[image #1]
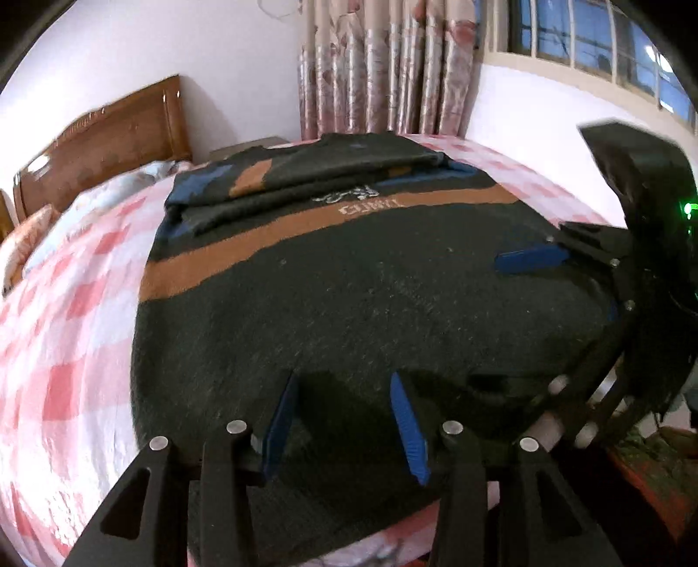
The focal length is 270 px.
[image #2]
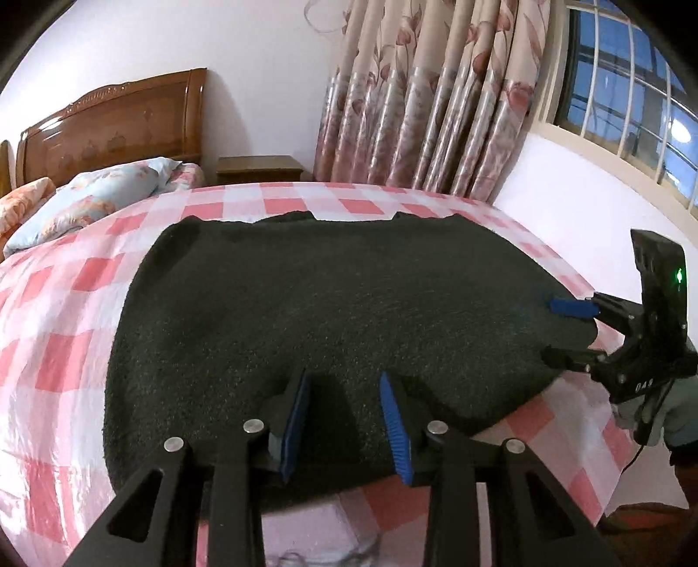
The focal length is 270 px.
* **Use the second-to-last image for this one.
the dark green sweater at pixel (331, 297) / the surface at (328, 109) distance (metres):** 1.329
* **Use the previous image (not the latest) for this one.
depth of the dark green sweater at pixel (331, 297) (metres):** 0.163
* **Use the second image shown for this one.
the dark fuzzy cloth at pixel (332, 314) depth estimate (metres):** 0.162
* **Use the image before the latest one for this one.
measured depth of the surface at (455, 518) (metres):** 0.042
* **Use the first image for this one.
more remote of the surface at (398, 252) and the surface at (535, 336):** surface at (398, 252)
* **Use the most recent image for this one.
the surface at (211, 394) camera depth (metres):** 0.106
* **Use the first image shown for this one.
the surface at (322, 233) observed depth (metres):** 0.211
